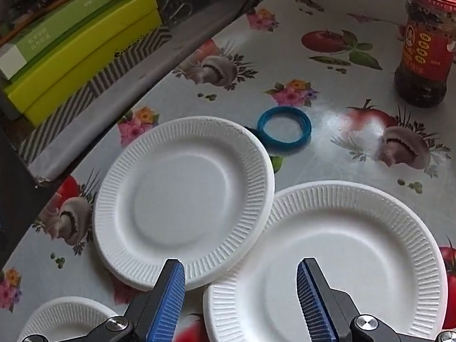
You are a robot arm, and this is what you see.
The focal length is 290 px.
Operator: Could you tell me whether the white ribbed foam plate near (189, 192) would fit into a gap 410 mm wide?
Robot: Yes
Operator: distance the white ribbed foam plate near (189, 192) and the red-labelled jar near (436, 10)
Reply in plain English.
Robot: ~289 mm
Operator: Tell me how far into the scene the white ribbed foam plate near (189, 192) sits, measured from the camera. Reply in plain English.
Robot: It's roughly 266 mm from the lens.
